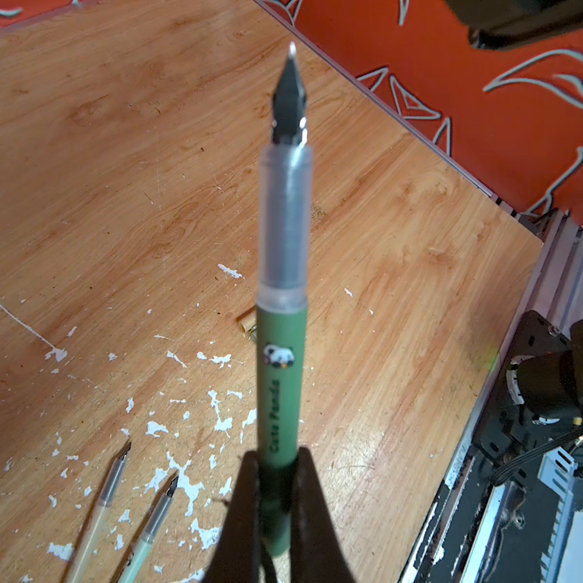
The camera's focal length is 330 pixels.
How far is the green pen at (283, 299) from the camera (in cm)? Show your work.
True size: about 1.1 cm
Edge pixels: (256, 299), (307, 300)
Size in pixels = sqrt((307 - 256)^2 + (300 - 299)^2) = 51 px
Distance = focal length * true size / size in pixels = 330 * 1.1 / 51 = 7.1 cm
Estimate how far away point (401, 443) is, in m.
0.33
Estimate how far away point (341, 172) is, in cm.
45.7
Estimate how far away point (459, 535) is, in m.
0.31
